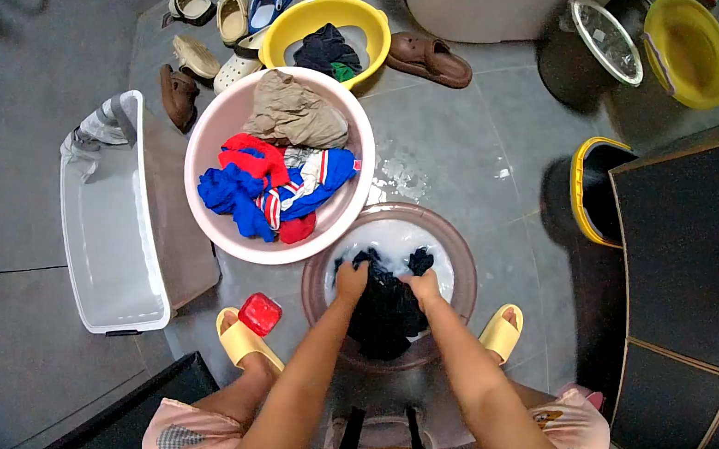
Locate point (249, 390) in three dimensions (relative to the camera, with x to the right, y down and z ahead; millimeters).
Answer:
(-228, 350, 489)

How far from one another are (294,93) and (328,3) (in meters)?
0.292

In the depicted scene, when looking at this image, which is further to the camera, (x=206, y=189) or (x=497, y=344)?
(x=497, y=344)

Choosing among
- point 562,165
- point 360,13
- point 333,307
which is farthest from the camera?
point 562,165

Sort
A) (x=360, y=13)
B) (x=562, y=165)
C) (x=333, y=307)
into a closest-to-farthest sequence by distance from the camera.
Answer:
(x=333, y=307) < (x=360, y=13) < (x=562, y=165)

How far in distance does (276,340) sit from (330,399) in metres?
0.221

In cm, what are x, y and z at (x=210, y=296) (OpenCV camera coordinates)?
(-38.3, 19.1, 64.7)

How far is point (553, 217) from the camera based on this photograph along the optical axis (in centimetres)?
63.2

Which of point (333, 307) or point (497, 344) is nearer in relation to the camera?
point (333, 307)

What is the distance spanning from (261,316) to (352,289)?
0.889 feet

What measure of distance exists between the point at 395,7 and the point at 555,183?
0.664 metres

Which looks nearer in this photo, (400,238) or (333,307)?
(333,307)

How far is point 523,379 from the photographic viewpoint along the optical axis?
0.612 meters

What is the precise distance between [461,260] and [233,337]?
544 millimetres

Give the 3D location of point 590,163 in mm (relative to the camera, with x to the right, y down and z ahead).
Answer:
(736, -180, 668)

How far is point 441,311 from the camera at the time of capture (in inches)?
17.94

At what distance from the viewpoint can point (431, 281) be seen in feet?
1.774

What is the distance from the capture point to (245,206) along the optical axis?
0.510 metres

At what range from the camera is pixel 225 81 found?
1.915 feet

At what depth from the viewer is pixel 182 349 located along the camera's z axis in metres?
0.605

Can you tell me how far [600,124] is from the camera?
0.605 metres

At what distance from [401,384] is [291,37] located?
0.868 metres

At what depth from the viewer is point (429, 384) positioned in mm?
563
